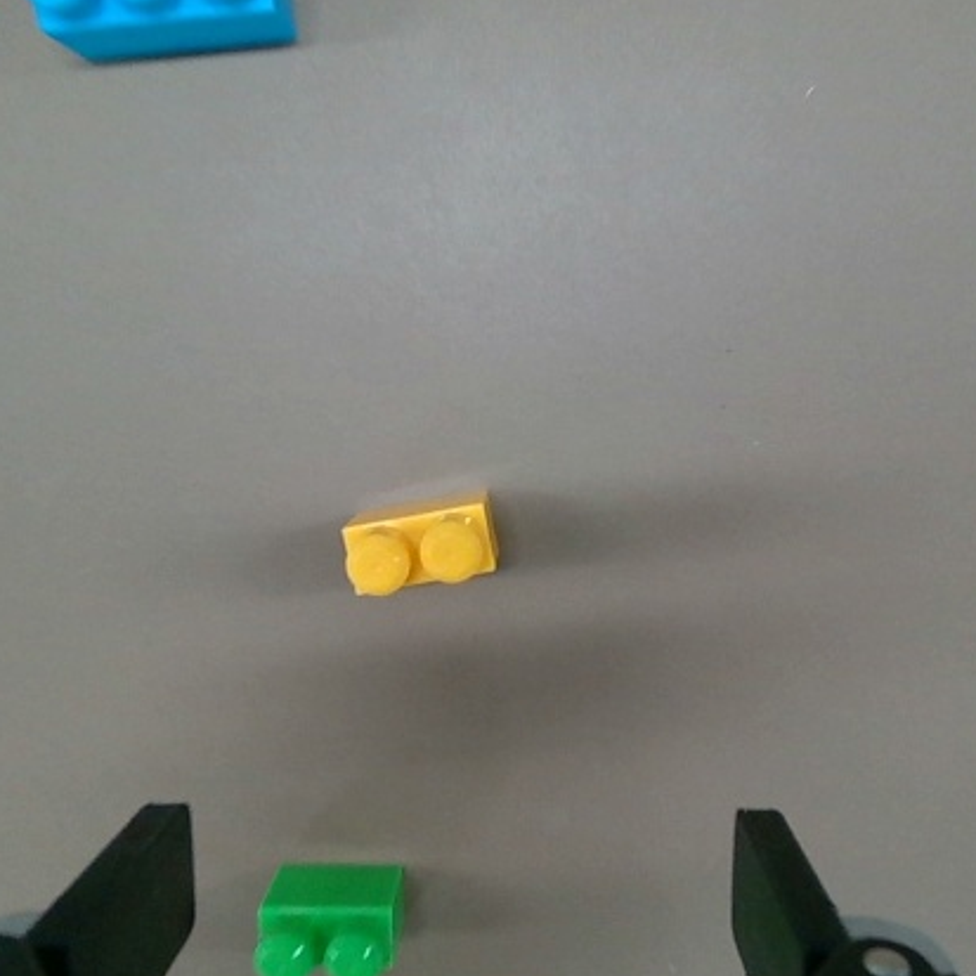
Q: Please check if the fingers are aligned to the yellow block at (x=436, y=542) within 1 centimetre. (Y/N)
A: N.
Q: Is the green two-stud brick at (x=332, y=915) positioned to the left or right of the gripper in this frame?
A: Left.
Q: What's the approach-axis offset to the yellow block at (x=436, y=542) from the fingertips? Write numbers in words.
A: Twenty-three centimetres.
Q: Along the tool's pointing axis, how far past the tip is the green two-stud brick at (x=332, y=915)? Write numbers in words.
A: Twenty-five centimetres.
